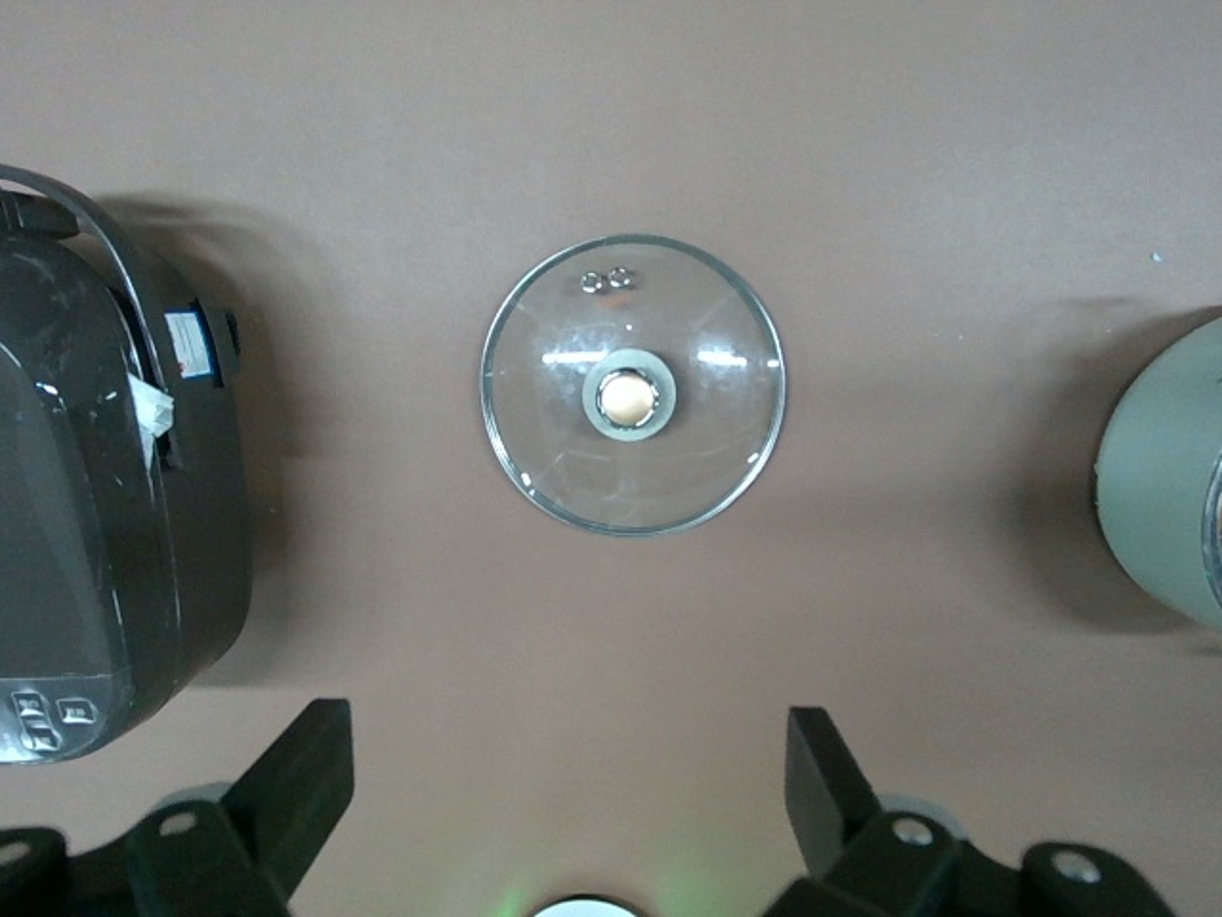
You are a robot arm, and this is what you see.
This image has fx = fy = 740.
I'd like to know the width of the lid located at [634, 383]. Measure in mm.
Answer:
239 millimeters
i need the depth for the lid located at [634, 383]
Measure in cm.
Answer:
53.0 centimeters
